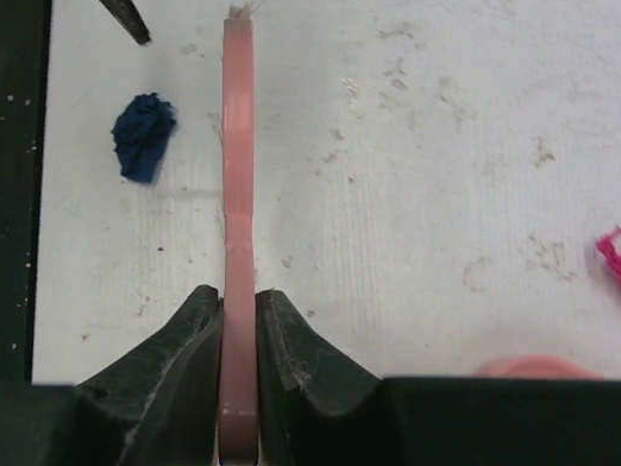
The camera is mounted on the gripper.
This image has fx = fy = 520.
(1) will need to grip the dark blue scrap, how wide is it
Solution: Probably around 37 mm.
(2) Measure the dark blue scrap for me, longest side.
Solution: Roughly 62 mm at its longest.
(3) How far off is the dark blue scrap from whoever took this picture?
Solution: Approximately 356 mm.
